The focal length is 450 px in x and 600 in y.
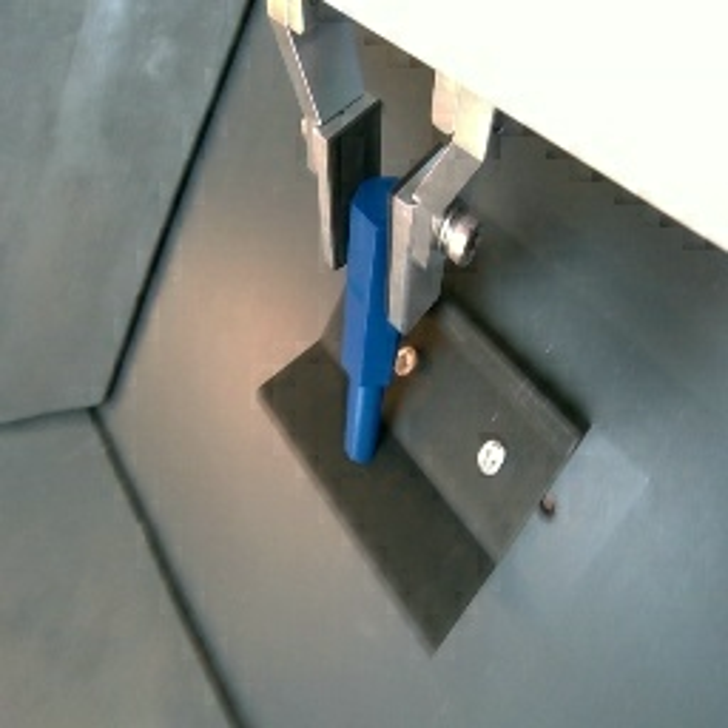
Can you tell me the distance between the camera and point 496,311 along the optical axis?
0.645ft

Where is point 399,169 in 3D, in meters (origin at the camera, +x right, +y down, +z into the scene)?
(0.022, -0.073, 0.223)

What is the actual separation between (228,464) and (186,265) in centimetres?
11.0

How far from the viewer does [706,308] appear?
0.157 metres

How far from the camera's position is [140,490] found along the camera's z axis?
1.082 feet

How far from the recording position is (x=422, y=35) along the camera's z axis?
0.079 metres

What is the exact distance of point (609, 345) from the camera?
17.3 cm

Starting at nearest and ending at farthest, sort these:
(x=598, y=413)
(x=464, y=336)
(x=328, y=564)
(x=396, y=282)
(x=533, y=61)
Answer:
(x=533, y=61) < (x=396, y=282) < (x=464, y=336) < (x=598, y=413) < (x=328, y=564)

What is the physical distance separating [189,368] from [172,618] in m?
0.125

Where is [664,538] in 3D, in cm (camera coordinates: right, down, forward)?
(11.4, 4.9, 16.2)

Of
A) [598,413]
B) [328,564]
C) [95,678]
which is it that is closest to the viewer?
[598,413]

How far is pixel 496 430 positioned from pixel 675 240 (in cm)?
8.5

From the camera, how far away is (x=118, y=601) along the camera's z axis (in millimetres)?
295

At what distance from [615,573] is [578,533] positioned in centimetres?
1.6

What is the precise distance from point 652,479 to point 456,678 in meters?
0.107

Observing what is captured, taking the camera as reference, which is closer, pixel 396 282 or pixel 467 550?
pixel 396 282

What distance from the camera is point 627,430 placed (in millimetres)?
169

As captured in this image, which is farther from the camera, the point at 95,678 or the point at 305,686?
the point at 95,678

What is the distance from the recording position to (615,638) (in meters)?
0.170

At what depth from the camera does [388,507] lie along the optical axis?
0.195 m

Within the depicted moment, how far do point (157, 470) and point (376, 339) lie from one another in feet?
0.752

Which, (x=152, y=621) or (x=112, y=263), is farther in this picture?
(x=112, y=263)

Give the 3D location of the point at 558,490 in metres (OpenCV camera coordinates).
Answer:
(0.083, 0.039, 0.182)
